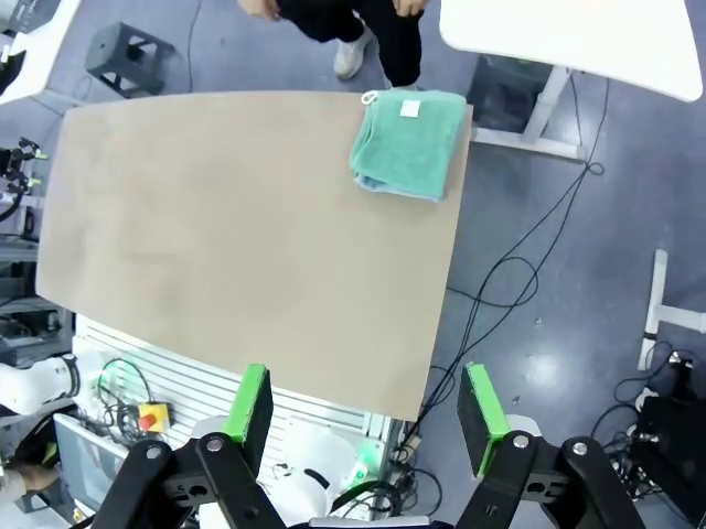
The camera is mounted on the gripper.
whats closer to the camera pixel x=145, y=363 or pixel x=553, y=430
pixel x=145, y=363
Checking: how far is pixel x=241, y=152 from my camera right now in centimetres?
79 centimetres
Is pixel x=633, y=152 nearer to the point the photo was taken from than pixel x=374, y=141?
no
Quick one: depth of pixel x=656, y=395 in centimetres?
125 centimetres
Please tell me the depth of pixel x=685, y=203 as seen from the camera. (Unit: centimetres)
127 centimetres
Work out how far pixel x=553, y=430 is from pixel x=241, y=152. (Unit: centimetres)
154 centimetres
Kindly provide the distance between pixel x=633, y=152 and pixel x=656, y=395. (Unit: centimetres)
102 centimetres
